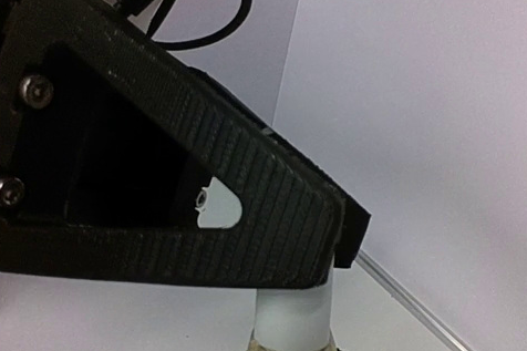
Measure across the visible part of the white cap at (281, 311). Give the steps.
Real size ~ 1.6 cm
Endpoints: (255, 310), (330, 313)
Apparent size = sqrt((330 - 255)**2 + (313 - 310)**2) = 75 px
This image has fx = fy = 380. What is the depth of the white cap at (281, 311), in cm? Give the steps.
Distance = focal length * real size / apparent size = 380 * 1.6 / 75 = 8.1 cm
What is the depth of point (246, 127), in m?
0.063
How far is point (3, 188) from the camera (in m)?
0.064
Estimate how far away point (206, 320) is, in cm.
58.5
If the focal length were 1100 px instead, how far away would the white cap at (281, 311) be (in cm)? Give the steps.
Distance = focal length * real size / apparent size = 1100 * 1.6 / 75 = 23.5 cm
